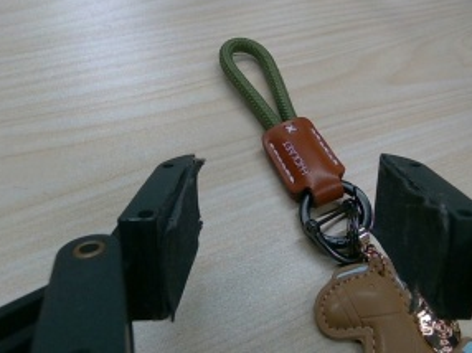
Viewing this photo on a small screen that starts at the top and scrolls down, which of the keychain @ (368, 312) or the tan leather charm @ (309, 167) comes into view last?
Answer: the keychain
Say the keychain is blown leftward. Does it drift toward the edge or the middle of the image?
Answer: the middle
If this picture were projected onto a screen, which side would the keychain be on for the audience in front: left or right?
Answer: right
